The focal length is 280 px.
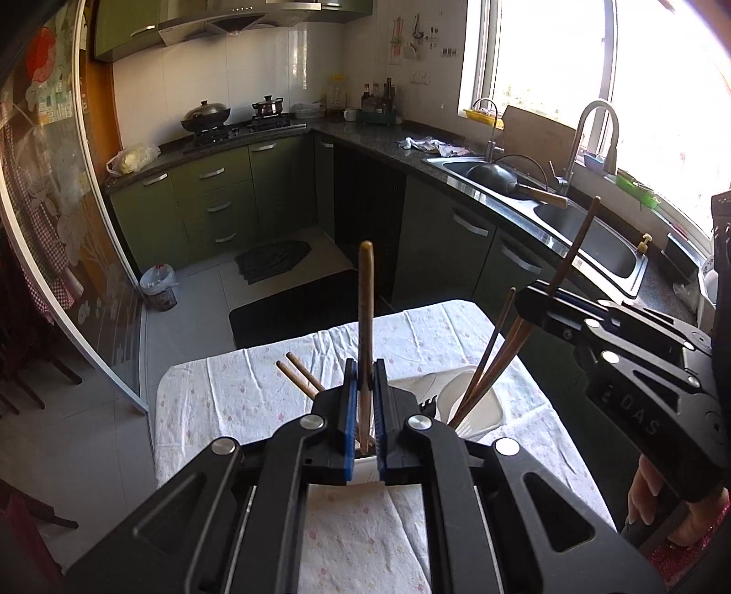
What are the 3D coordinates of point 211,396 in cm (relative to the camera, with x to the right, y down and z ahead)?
(-22.8, 14.5, 36.0)

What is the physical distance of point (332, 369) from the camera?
1.339 feet

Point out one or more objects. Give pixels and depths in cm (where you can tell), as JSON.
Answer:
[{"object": "light wooden chopstick", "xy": [366, 311]}, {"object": "stove", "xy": [238, 128], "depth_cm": 145.7}, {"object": "white utensil holder", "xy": [480, 407]}, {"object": "black fork", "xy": [427, 405]}, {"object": "cloth-covered table", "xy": [238, 389], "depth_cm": 37.4}, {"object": "bin", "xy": [158, 286], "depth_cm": 130.6}]

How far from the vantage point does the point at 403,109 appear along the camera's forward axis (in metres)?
1.49

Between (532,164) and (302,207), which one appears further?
(302,207)

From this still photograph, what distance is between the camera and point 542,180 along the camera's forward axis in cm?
81.2

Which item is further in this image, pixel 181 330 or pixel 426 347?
pixel 181 330

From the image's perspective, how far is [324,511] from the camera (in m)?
0.26

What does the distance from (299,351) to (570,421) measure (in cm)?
76.7

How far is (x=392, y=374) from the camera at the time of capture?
406mm

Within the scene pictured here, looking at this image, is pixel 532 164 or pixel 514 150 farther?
pixel 514 150

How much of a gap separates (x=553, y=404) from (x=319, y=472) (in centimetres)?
84.9

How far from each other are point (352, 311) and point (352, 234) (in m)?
0.42

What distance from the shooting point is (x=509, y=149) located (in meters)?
0.97

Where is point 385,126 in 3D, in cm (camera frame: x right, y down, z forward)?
(13.6, -103.8, 145.6)

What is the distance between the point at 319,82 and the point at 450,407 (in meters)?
2.33

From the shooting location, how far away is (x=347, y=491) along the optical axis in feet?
0.92

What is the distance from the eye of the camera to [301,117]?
5.663ft
